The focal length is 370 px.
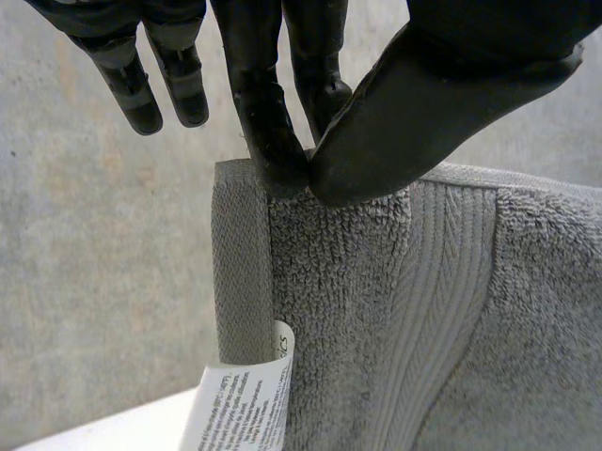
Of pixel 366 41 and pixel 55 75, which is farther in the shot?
pixel 366 41

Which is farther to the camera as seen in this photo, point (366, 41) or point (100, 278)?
point (366, 41)

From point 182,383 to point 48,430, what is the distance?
0.217 m

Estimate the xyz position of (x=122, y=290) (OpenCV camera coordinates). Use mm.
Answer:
(-320, 111, 657)

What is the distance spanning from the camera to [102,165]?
0.650m

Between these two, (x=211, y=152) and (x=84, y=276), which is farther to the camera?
(x=211, y=152)

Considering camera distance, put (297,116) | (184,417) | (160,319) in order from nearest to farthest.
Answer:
(184,417)
(160,319)
(297,116)

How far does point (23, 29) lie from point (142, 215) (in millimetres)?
359

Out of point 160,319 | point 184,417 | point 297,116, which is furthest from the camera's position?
point 297,116

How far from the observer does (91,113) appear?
645mm

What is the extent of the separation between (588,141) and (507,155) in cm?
37.1

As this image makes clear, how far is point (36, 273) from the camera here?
609 millimetres

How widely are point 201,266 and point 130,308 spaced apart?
14.5 cm

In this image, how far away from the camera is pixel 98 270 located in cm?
64.3

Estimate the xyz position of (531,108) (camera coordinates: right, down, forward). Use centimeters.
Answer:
(66.8, -35.0, 106.3)

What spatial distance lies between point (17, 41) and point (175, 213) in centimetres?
37.6

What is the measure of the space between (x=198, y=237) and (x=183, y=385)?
0.281m

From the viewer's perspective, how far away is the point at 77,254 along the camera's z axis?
2.071ft

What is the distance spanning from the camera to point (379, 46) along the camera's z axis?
0.877 metres

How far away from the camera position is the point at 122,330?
2.150ft

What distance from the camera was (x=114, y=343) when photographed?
0.650 m

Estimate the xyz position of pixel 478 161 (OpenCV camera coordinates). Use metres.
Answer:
(0.473, -0.181, 0.985)

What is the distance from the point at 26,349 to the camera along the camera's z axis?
23.68 inches
